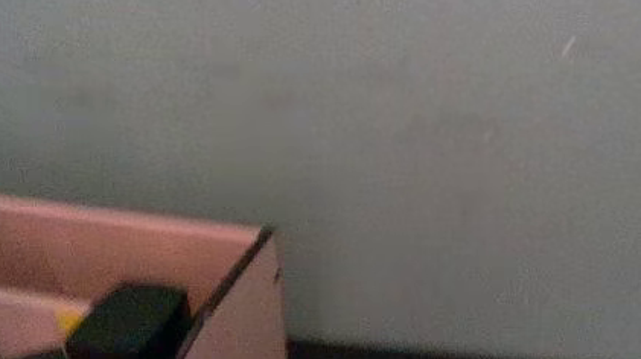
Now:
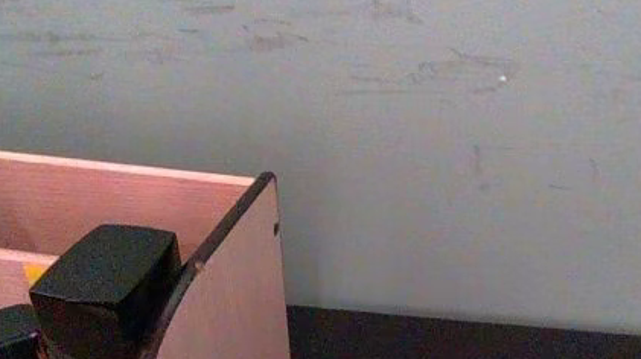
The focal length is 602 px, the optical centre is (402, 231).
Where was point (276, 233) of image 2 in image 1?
[277, 280]
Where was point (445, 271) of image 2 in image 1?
[437, 309]
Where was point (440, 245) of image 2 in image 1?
[432, 285]
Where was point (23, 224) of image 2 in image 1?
[51, 267]
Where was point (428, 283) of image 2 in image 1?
[421, 320]
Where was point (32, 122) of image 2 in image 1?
[59, 169]
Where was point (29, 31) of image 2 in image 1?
[60, 89]
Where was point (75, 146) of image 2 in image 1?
[97, 191]
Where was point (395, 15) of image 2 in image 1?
[389, 79]
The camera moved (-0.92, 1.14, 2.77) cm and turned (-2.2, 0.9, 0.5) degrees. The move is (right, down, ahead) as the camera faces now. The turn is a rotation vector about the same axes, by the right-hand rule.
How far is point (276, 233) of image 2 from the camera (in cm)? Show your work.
Match in image 1: (277, 280)
Lens distortion: small
Corrected for the turn = (277, 280) rotated by (2.2, -0.9, -0.5) degrees = (268, 258)
Disparity in y = 258 − 233 = 25 px
Pixels from centre = 258 − 231 = 27 px
Depth = (focal length × move down − pixels from centre × move ahead) / disparity = (602 × 1.14 − 27 × 2.77) / 25 = (686.28 − 74.79) / 25 = 611.49 / 25 = 24.5 cm
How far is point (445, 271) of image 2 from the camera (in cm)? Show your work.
Match in image 1: (437, 309)
Lens distortion: small
Corrected for the turn = (437, 309) rotated by (2.2, -0.9, -0.5) degrees = (428, 285)
Disparity in x = 428 − 445 = -17 px
Pixels from centre = 428 − 402 = 26 px
Depth = (focal length × move right − pixels from centre × move ahead) / disparity = (602 × (-0.92) − 26 × 2.77) / (-17) = (-553.84 − 72.02) / (-17) = -625.86 / (-17) = 36.8 cm
